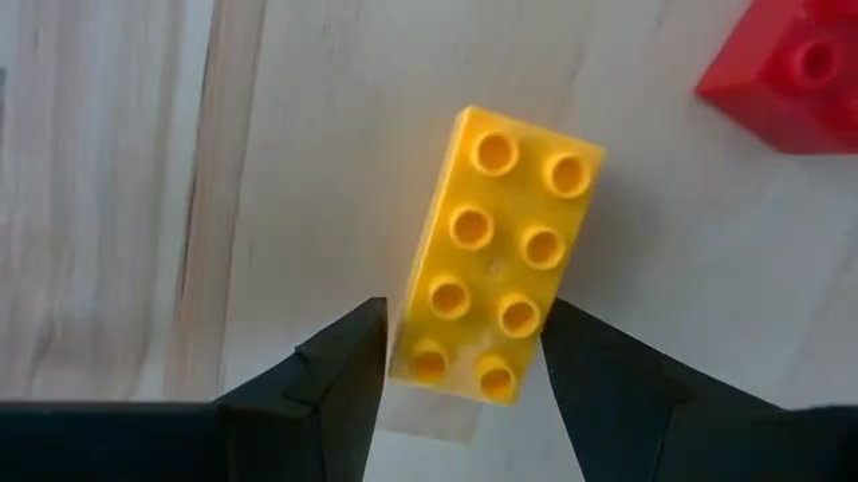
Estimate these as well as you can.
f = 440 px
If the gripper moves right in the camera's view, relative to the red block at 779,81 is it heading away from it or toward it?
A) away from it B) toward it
B
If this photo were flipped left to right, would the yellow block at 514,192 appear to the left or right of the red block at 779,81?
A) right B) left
A
